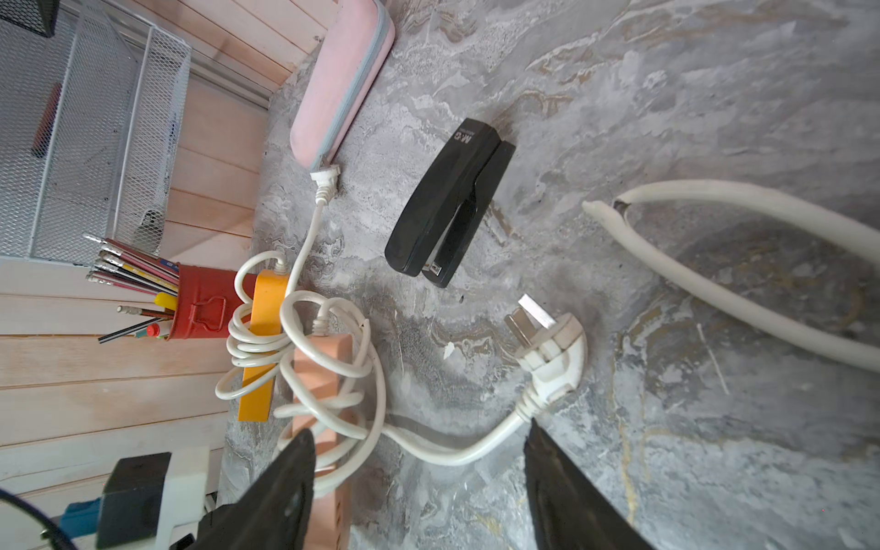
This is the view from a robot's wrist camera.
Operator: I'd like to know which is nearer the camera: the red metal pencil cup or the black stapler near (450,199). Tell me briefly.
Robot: Looks like the black stapler.
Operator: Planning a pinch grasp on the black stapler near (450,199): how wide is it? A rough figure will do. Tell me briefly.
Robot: roughly 5 cm
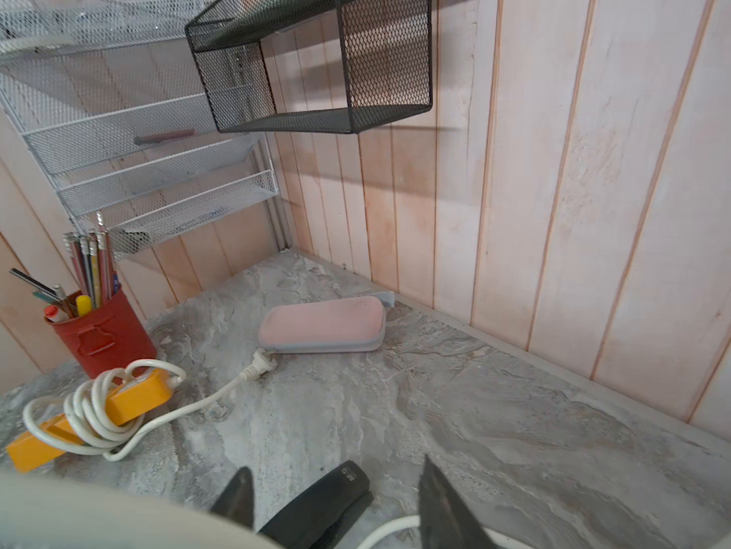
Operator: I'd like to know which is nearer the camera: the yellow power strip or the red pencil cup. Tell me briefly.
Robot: Looks like the yellow power strip.
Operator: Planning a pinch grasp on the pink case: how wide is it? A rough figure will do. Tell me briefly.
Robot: roughly 7 cm
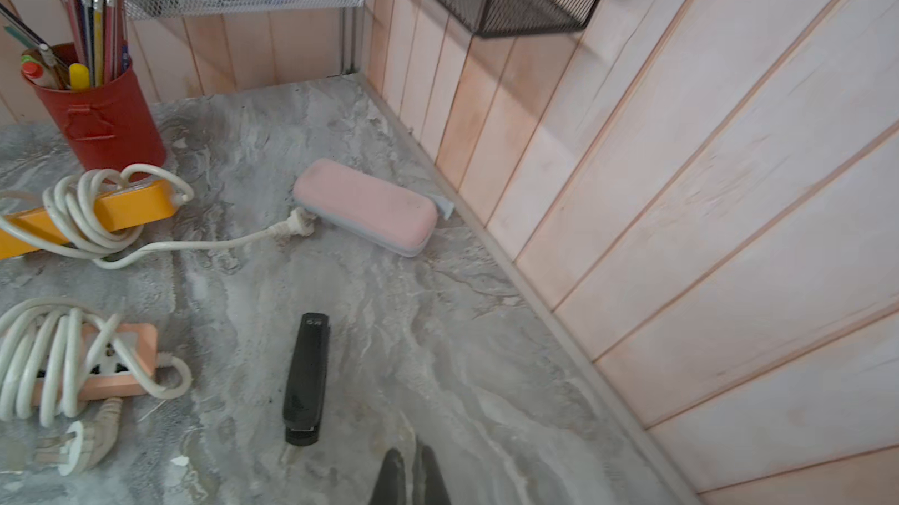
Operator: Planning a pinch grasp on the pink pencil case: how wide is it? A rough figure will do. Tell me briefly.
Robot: roughly 7 cm
